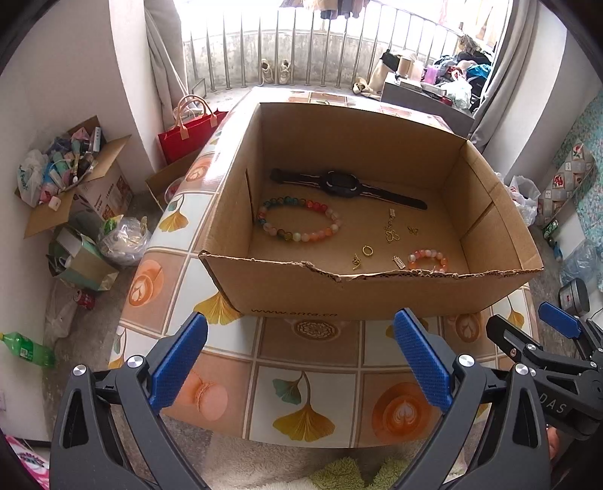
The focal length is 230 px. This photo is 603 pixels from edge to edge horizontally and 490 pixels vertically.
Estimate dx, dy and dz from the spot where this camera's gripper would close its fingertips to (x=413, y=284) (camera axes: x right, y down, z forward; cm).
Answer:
(7.5, -1.2, 0.8)

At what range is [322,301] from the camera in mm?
167

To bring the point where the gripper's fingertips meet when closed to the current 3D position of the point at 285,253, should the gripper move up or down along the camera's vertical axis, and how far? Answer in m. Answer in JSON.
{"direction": "up", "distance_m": 0.030}

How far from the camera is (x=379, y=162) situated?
301mm

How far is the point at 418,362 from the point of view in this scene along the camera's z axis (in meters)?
0.079

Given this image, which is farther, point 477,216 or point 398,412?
point 477,216

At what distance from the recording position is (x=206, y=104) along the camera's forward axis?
823mm

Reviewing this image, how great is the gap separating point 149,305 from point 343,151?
0.307m

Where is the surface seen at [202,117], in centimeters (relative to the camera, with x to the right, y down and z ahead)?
(-46.2, -63.3, 91.0)

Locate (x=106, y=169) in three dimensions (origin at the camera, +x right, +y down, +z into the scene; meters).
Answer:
(-0.652, -0.272, 0.548)

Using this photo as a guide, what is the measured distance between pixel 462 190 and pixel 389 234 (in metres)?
0.143

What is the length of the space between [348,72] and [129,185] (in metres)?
2.058

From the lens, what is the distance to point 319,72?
1.707 m

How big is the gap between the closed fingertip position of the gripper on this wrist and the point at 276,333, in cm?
9.4

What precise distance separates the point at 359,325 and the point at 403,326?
4.96 inches

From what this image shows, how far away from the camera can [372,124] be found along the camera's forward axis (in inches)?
10.08

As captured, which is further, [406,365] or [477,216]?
[477,216]

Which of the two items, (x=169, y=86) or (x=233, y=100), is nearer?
(x=169, y=86)

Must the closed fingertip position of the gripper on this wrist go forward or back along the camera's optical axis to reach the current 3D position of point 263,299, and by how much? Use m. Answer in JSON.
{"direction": "forward", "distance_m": 0.042}

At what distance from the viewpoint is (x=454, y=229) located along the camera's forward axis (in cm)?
29.3

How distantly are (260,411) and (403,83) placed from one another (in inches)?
55.73

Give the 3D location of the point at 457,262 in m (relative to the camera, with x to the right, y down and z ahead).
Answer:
(0.215, 0.018, 0.262)

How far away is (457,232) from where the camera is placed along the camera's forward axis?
28.7 centimetres

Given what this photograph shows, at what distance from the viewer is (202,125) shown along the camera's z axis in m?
0.873

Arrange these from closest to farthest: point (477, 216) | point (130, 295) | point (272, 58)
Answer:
point (130, 295) → point (477, 216) → point (272, 58)

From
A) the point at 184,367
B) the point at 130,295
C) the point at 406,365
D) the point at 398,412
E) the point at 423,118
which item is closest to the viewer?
the point at 184,367

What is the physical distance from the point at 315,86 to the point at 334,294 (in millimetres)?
2270
